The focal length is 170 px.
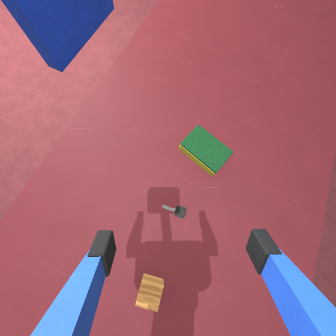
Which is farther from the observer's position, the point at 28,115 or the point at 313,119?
the point at 28,115

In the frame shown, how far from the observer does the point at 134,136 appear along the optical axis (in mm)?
365

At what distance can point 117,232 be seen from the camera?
311 mm

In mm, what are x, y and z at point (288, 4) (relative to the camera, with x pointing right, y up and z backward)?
(359, 488, -514)

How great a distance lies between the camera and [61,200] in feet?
1.05

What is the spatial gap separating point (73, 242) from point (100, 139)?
20.1 cm

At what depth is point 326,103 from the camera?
420 mm

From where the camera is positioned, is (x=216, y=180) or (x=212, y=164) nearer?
(x=212, y=164)

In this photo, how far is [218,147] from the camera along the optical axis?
1.106 ft

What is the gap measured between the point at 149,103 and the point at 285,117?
12.49 inches

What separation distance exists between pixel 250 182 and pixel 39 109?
1.25m

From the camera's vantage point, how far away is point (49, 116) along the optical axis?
104.4cm

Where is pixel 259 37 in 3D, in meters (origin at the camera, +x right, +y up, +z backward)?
(0.249, 0.355, -0.469)

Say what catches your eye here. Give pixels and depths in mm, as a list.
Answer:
- block (150, 293): 258 mm
- sponge (205, 150): 334 mm
- key (177, 210): 324 mm

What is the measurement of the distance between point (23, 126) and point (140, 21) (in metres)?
1.12

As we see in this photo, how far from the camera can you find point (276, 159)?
0.37 m

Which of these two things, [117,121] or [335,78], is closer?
[117,121]

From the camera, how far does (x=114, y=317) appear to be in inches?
10.86
